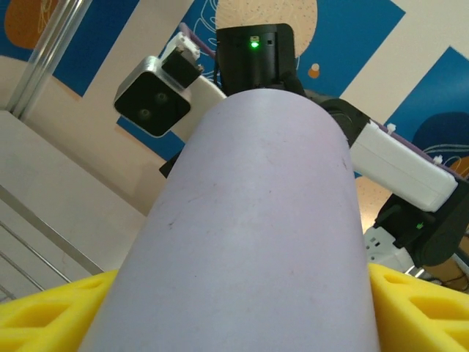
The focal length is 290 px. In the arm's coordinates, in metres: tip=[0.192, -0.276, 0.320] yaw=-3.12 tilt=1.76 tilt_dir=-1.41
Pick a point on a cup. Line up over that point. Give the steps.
Cup: pixel (256, 220)
Where the gripper would land: (239, 282)
Gap right in the image: about -0.012 m (measured in the arm's xy plane; from this camera angle, the point appears right of the landing spot)
Gap up in the image: about -0.017 m (measured in the arm's xy plane; from this camera angle, the point appears above the landing spot)
Image right, in the arm's axes = (cos(yaw), sin(yaw)) = (cos(-3.12), sin(-3.12)) = (-1.000, -0.022)
Image up, in the arm's axes = (-sin(yaw), cos(yaw)) = (0.022, -1.000)
Move = gap right * image right + gap up * image up = -0.012 * (-1.000, -0.022) + (-0.017) * (0.022, -1.000) = (0.012, 0.017) m
Goal = tip + move = (0.192, -0.276) + (0.012, 0.017) = (0.204, -0.259) m
Distance to move = sqrt(0.012^2 + 0.017^2) = 0.021 m
Lined up before the move (within 0.02 m)? 0.021 >= 0.02, so no
